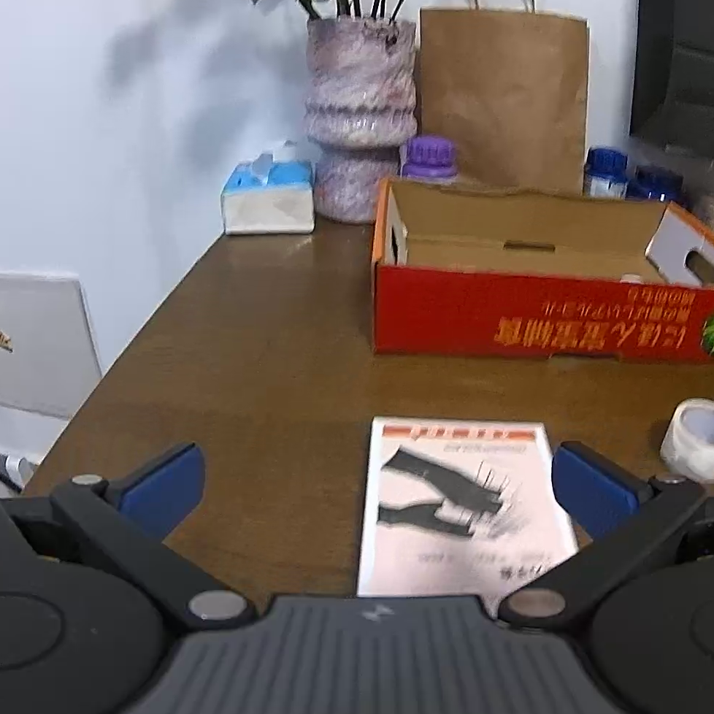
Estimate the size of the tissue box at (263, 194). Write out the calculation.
Physical span ≈ 10.1 cm
Edge pixels: (222, 195), (312, 193)
Apparent span = √((312 − 222)² + (195 − 193)²) = 90 px
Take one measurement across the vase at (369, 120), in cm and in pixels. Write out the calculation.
Physical span ≈ 12.4 cm
Edge pixels: (305, 120), (415, 120)
Apparent span = 415 − 305 = 110 px
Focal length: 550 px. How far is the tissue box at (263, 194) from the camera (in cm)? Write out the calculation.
Distance from the camera = focal length × physical span / apparent span = 550 × 10.1 / 90 = 61.7 cm
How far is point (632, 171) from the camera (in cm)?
67.9
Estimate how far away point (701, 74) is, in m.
0.51
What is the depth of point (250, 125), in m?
0.70
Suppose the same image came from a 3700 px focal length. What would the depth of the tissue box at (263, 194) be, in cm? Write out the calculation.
Distance from the camera = focal length × physical span / apparent span = 3700 × 10.1 / 90 = 415.2 cm
